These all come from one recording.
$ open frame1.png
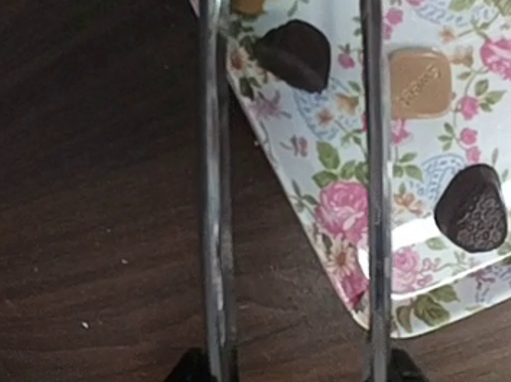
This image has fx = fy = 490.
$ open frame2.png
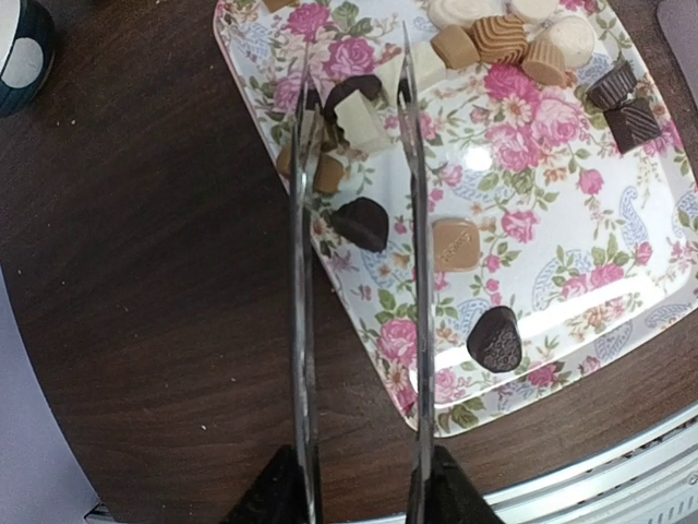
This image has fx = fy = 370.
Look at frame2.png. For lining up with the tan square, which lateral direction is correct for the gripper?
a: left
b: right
b
